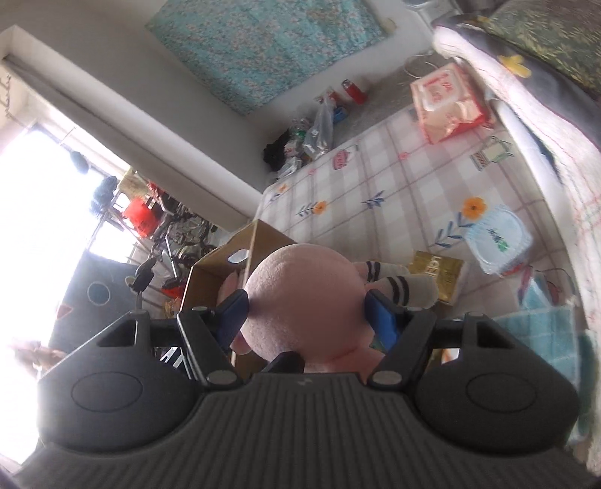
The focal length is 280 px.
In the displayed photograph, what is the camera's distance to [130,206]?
6.703 ft

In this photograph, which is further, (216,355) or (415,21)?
(415,21)

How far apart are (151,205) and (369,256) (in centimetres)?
231.4

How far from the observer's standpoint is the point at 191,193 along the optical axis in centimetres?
180.2

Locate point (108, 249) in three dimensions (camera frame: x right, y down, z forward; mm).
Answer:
(-1920, 206, 2236)

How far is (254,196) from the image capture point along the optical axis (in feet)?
6.293

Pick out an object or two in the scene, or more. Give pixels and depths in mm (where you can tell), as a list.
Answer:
- checked flowered sheet (394, 180): 490 mm
- wipes pack (499, 240): 240 mm
- open cardboard box (224, 267): 682 mm
- red-white tissue pack (447, 101): 398 mm
- gold packet (436, 270)
- teal towel (552, 330)

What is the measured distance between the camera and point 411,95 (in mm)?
1385

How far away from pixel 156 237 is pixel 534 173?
94.00 inches

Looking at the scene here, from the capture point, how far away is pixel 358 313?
5.14 inches

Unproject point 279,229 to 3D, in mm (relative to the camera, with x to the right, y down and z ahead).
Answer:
(-68, 2, 704)

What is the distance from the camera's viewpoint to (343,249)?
19.66 inches

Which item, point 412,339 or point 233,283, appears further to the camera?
point 233,283

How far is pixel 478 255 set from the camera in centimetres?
25.2

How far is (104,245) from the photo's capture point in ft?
7.271

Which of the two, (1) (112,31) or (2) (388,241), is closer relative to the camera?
(2) (388,241)

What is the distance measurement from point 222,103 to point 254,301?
2.114 meters

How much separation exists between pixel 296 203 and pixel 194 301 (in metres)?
0.358
